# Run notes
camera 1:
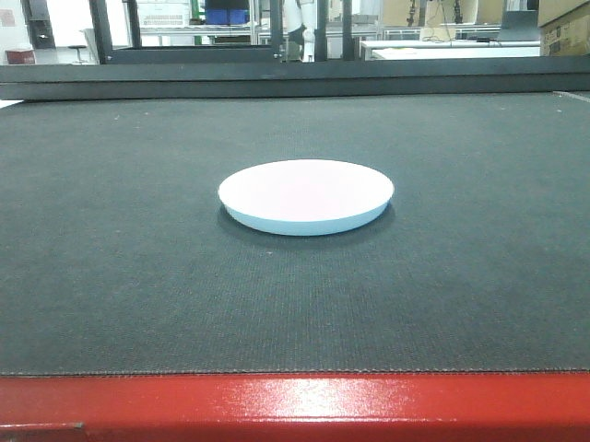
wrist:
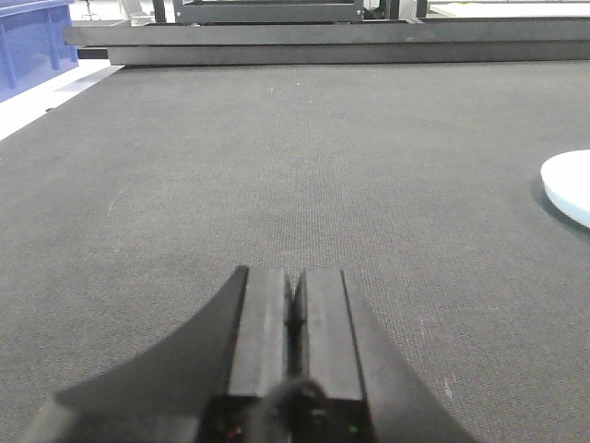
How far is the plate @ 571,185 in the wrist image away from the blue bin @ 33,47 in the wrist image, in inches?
35.9
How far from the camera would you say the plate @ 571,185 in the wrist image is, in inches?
16.1
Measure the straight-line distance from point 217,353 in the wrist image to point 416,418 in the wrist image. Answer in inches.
1.3
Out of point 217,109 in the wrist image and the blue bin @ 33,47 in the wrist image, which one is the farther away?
blue bin @ 33,47 in the wrist image
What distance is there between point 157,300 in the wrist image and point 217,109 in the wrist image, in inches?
17.7
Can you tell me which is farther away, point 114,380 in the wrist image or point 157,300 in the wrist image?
point 157,300 in the wrist image
